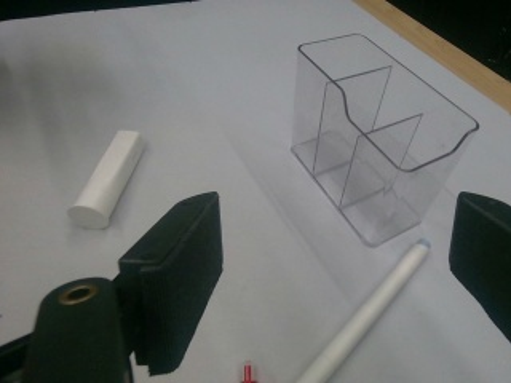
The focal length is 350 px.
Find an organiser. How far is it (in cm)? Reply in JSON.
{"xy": [393, 174], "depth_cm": 21.3}
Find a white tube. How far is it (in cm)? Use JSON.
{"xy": [90, 211], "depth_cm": 24.1}
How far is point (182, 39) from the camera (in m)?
0.451
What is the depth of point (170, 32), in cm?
45.8
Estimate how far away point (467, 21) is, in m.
1.469
